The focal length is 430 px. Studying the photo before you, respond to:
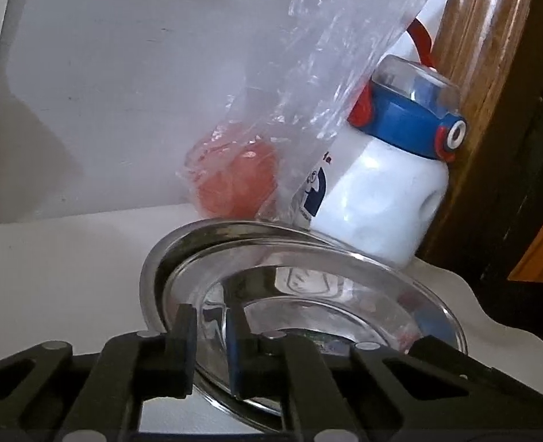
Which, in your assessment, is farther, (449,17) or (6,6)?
(449,17)

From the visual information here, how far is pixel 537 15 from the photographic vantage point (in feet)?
1.040

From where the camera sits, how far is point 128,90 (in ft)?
0.847

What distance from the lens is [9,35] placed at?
18.6cm

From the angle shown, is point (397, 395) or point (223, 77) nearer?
point (397, 395)

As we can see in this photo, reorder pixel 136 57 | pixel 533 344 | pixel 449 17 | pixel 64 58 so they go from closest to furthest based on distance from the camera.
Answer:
1. pixel 64 58
2. pixel 136 57
3. pixel 533 344
4. pixel 449 17

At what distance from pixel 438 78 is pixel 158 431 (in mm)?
285

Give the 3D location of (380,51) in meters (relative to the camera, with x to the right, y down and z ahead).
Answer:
(0.068, -0.100, 0.238)

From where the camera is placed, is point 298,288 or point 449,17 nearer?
point 298,288

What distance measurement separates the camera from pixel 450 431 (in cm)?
6.0

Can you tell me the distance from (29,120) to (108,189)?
7.9cm

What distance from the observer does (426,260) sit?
1.354ft

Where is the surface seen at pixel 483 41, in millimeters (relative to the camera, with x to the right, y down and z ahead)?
(196, -156, 328)

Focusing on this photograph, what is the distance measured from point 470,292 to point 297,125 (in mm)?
229

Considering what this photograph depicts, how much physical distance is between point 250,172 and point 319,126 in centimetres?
5.8

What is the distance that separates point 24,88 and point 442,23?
1.159 ft

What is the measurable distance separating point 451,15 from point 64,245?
0.376 meters

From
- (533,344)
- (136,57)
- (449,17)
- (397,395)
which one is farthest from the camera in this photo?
(449,17)

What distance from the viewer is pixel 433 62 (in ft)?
1.189

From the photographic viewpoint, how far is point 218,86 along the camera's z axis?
304mm

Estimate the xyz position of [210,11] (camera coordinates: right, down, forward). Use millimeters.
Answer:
(-38, -143, 267)

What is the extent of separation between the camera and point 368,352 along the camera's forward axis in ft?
0.309

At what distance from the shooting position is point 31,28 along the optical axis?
0.193 m
